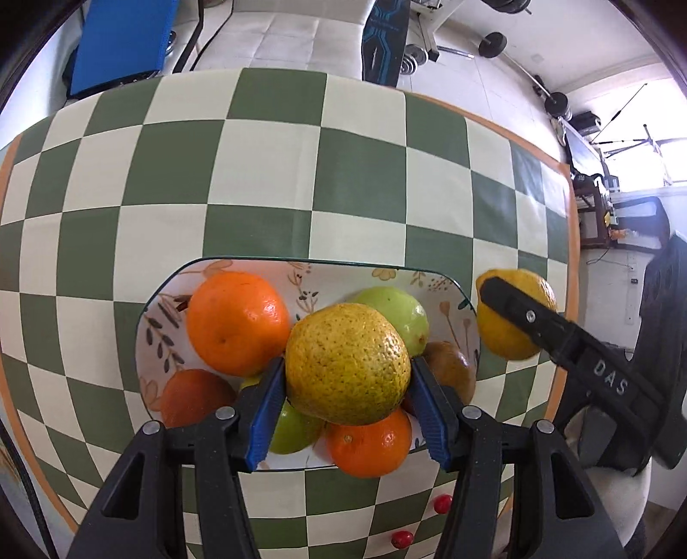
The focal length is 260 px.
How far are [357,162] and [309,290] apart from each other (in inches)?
4.35

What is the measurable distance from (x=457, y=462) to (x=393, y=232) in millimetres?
179

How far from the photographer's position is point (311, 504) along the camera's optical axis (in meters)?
0.203

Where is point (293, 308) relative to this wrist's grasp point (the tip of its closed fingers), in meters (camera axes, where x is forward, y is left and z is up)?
(0.050, 0.036, 0.023)

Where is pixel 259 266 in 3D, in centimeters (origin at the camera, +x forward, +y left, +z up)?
(15.6, 5.3, 1.6)

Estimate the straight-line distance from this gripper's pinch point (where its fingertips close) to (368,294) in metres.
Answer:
0.047

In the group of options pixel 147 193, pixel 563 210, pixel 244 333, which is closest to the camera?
pixel 244 333

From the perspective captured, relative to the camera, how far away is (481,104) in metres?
1.138

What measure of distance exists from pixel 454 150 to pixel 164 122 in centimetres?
27.1

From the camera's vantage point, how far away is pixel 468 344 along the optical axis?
0.211 m

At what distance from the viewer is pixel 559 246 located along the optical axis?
0.292m

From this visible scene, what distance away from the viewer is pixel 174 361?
0.503 ft

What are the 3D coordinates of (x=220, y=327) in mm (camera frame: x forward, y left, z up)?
(122, 64, -18)

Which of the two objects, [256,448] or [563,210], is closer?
[256,448]

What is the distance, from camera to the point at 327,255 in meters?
0.194

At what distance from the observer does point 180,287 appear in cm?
14.3

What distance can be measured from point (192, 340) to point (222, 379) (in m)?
0.037

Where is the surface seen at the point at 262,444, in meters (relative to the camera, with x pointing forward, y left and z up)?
(0.070, 0.026, -0.048)

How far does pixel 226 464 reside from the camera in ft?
0.163

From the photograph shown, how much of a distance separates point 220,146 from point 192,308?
12.7 cm

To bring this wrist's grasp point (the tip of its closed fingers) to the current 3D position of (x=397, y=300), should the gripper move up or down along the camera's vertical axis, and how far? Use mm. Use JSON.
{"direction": "up", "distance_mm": 30}

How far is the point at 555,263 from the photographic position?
0.289 m

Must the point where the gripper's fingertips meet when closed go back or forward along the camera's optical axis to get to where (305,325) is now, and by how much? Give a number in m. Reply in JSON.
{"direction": "back", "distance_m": 0.029}

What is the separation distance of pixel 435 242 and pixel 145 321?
0.235 meters

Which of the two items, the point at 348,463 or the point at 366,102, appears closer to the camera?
the point at 348,463

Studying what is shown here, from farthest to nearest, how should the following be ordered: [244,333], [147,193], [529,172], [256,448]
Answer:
[529,172] > [147,193] > [244,333] > [256,448]

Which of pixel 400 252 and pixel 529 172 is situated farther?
pixel 529 172
